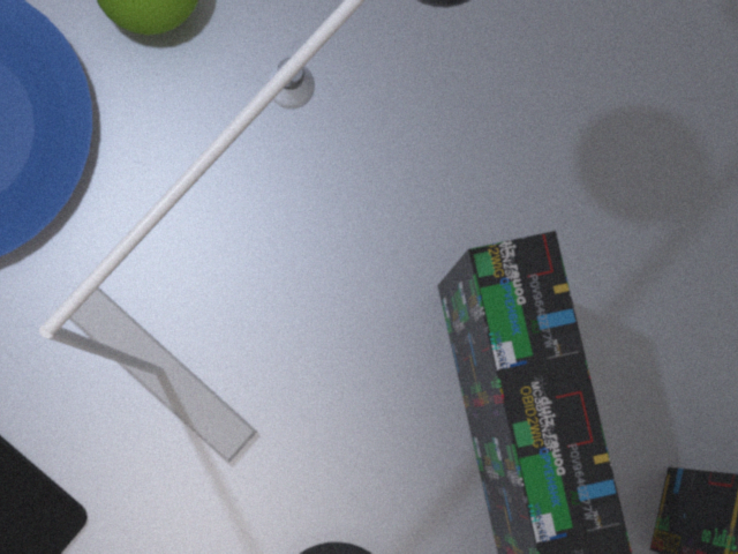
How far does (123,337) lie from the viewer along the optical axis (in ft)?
2.98

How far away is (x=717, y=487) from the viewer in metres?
0.80

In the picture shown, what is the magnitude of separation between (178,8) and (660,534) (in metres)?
0.50

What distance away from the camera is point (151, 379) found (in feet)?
2.97

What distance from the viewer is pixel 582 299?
3.073 ft

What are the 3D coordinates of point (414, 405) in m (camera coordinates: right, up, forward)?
(0.033, -0.093, 0.923)

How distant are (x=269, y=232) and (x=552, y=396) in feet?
0.93

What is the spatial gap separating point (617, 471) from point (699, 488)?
92mm

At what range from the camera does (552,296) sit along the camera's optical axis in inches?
29.23

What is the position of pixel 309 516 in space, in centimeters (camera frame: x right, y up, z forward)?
(-4.2, -17.0, 91.0)

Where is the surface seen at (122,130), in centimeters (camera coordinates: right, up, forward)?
(-18.1, 10.7, 93.8)

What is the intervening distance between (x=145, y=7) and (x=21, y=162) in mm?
148

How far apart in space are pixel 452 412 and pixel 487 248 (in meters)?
0.21

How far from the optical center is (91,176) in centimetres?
93.3

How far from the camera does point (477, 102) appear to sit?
951 millimetres

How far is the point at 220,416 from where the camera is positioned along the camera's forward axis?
904 mm

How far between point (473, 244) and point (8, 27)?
1.227ft

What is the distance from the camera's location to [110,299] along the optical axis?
91.2 cm
